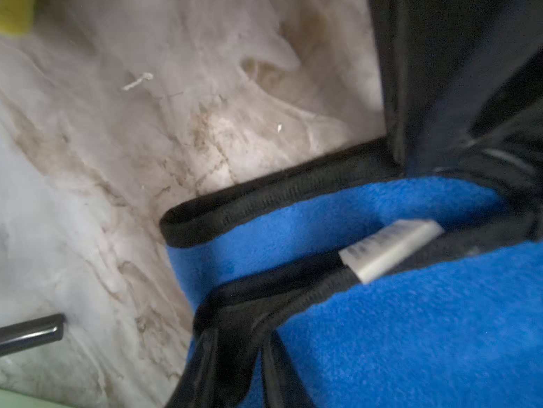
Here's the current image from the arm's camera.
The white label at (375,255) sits 8.1 cm from the camera.
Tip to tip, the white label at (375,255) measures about 3.1 cm.
